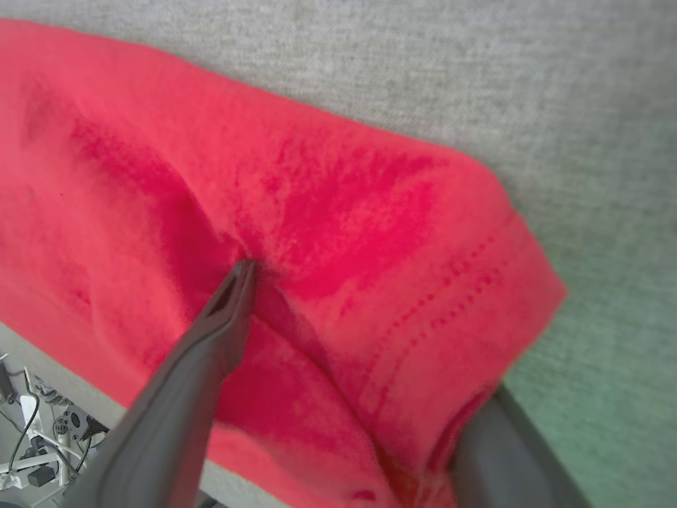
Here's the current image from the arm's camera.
### In this picture, how far from the camera is pixel (x=196, y=404)?
[a] 14.3 cm
[b] 6.5 cm
b

### From this vantage point, how far off is pixel (x=567, y=164)?
[a] 2.6 cm
[b] 10.2 cm
[c] 6.5 cm
[d] 4.1 cm
c

### Camera-to-pixel (x=646, y=26) range?
[a] 1.8 cm
[b] 5.4 cm
[c] 3.1 cm
b

### From this vantage point, how far off is pixel (x=416, y=85)?
[a] 1.7 cm
[b] 7.1 cm
[c] 3.5 cm
[d] 0.9 cm
b

### Along the viewing direction, how far away is pixel (x=520, y=133)?
[a] 6.6 cm
[b] 11.4 cm
[c] 19.7 cm
a

### Need depth of pixel (x=642, y=358) from the camera.
[a] 12.5 cm
[b] 6.8 cm
b

### Pixel (x=180, y=404) is how far from the camera?
[a] 6.3 cm
[b] 3.5 cm
a

